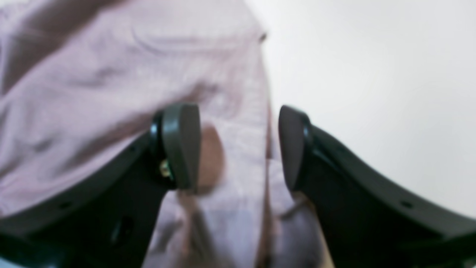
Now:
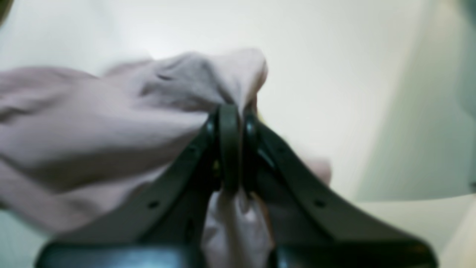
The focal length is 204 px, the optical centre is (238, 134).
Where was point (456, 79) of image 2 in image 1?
out of view
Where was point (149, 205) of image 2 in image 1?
on the gripper
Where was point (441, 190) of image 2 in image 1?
out of view
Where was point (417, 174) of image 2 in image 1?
out of view
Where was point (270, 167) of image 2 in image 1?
on the gripper
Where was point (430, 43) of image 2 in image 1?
out of view
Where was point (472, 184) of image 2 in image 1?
out of view
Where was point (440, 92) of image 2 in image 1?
out of view
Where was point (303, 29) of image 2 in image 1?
out of view
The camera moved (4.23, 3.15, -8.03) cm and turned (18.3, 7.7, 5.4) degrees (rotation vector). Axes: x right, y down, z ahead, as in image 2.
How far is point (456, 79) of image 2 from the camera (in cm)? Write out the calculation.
Match in image 1: out of view, so can't triangulate
Estimated depth ~ 28.4 cm
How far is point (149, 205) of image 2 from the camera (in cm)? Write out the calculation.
Match in image 1: it moves with the camera, so can't triangulate
Estimated depth ~ 5.8 cm
